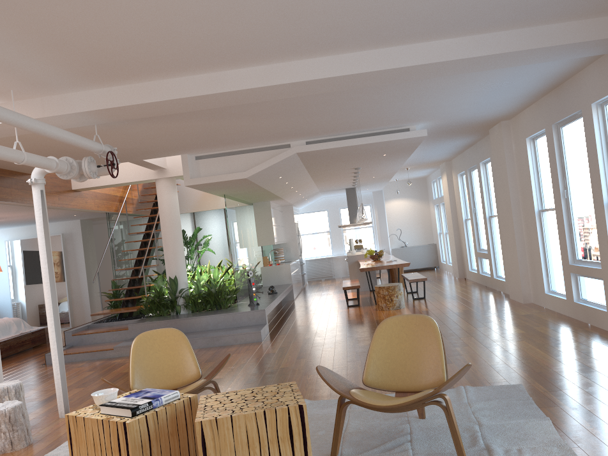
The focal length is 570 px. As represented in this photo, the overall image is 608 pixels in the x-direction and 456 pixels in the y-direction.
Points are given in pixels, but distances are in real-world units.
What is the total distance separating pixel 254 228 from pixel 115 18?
9254 millimetres

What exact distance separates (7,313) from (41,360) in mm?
5016

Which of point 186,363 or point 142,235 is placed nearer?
point 186,363

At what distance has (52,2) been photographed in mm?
3144

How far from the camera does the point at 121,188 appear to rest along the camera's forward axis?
11268mm

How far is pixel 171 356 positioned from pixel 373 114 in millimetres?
3768

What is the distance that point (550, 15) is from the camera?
431 cm

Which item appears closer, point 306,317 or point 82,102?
point 82,102

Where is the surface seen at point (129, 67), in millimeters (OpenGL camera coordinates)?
(-1333, 1230, -4348)

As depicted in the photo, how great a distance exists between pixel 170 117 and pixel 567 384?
4.30 metres

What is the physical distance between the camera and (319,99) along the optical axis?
5.69 metres

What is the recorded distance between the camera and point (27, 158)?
4.56 m

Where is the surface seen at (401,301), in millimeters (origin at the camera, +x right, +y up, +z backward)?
(1604, -1205, -9318)

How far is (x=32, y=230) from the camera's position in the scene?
41.4 feet

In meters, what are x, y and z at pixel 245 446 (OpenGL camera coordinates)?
(-0.29, -1.07, -2.76)

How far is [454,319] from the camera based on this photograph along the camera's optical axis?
7.68 m

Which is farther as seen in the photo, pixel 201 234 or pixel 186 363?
pixel 201 234

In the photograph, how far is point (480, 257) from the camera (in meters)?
11.2

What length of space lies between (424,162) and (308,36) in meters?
8.94

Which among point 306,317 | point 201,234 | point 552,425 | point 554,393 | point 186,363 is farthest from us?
point 201,234

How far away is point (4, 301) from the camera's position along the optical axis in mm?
12654

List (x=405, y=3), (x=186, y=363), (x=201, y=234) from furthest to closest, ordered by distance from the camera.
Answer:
(x=201, y=234)
(x=186, y=363)
(x=405, y=3)

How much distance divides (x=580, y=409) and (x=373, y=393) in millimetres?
1448
